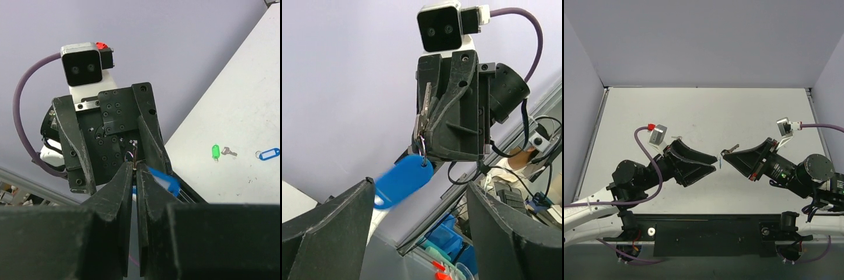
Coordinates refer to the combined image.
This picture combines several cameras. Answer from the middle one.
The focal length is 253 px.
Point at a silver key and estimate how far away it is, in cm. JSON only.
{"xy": [425, 105], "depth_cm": 18.6}
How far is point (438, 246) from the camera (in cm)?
110.6
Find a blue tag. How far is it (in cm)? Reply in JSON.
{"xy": [403, 181], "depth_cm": 15.2}
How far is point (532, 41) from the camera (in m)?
0.69
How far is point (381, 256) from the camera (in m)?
0.76
